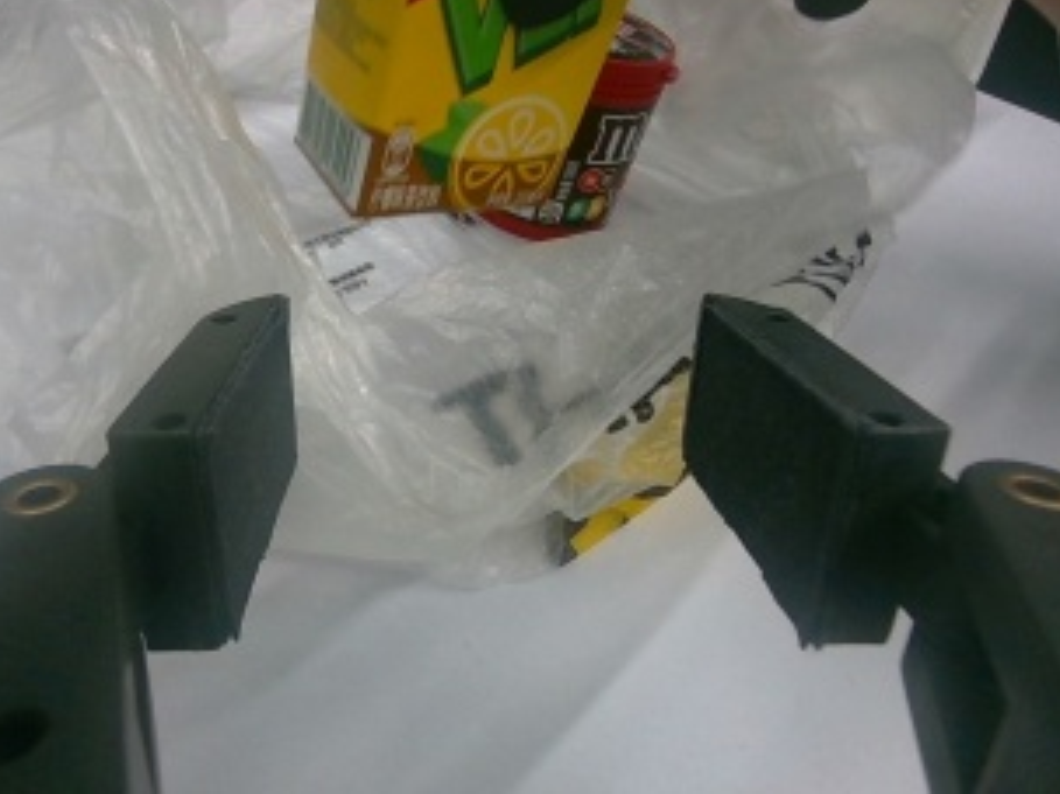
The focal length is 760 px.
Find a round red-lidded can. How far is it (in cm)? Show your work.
Location: (638, 71)
Endpoints: (531, 235), (671, 43)
Size in the image = sqrt((671 - 531)^2 + (235 - 43)^2) = 238 px
Physical size: about 8.3 cm
Distance from the camera = focal length * physical size / size in the image = 760 * 8.3 / 238 = 26.5 cm
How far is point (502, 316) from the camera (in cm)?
15.7
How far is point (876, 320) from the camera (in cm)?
31.7
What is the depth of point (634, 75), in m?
0.254
